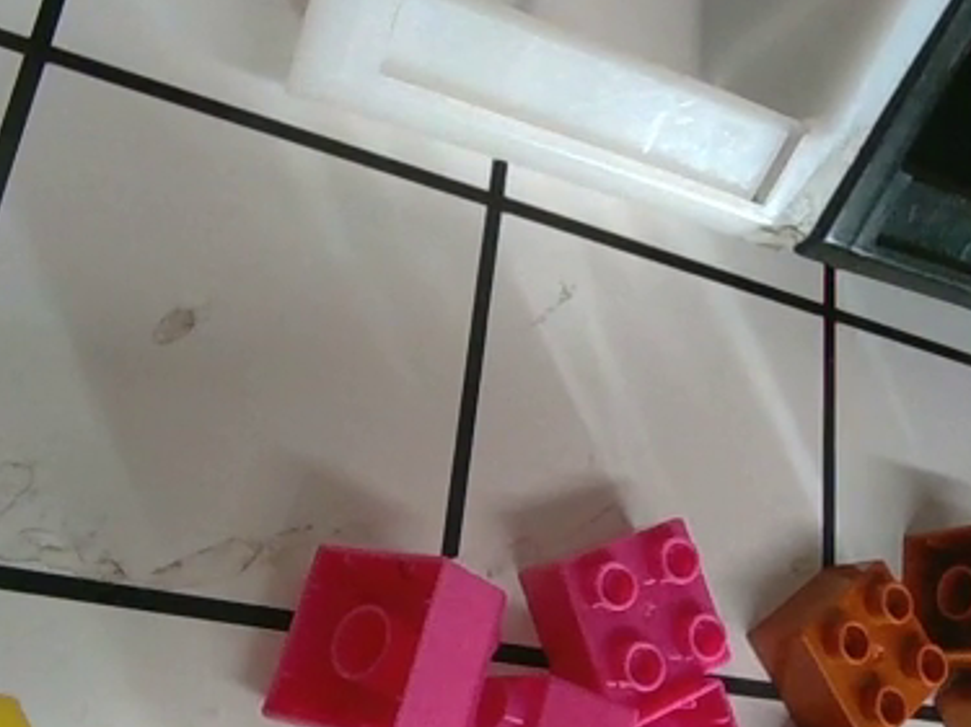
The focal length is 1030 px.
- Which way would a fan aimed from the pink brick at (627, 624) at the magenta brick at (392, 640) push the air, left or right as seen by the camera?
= left
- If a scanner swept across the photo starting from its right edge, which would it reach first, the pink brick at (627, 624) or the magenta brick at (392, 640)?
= the pink brick
